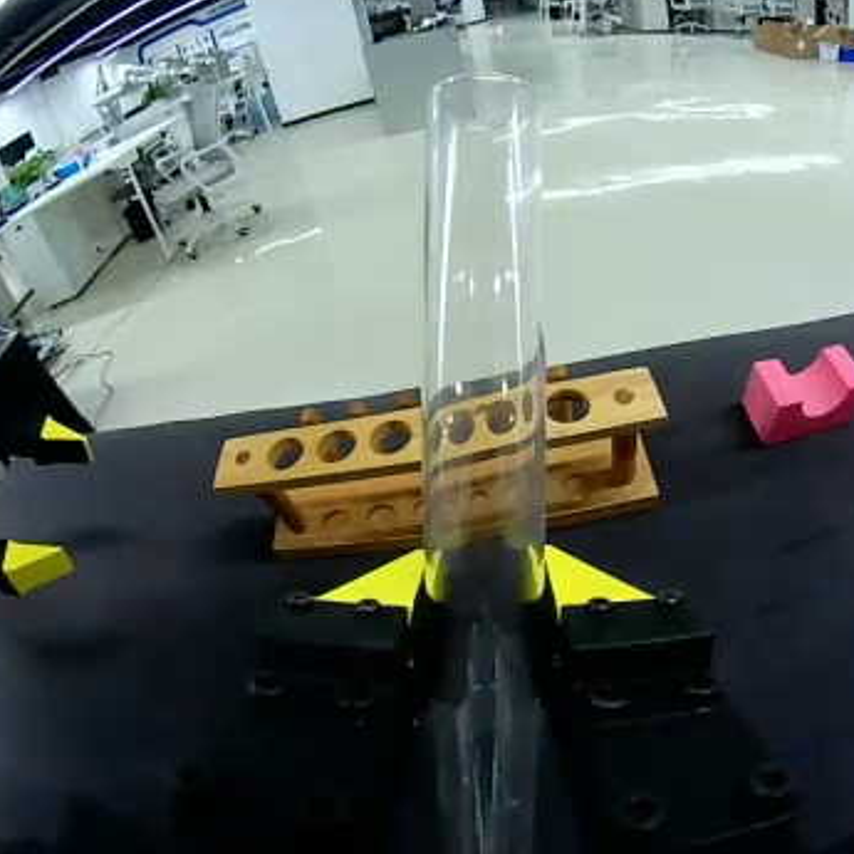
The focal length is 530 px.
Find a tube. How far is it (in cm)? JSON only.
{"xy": [486, 478], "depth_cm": 10.1}
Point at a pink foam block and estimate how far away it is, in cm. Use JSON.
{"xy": [815, 399], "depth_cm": 30.6}
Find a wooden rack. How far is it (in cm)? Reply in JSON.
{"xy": [320, 461], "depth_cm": 24.9}
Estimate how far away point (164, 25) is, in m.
4.174
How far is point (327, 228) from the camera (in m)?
2.518
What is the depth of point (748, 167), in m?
2.443
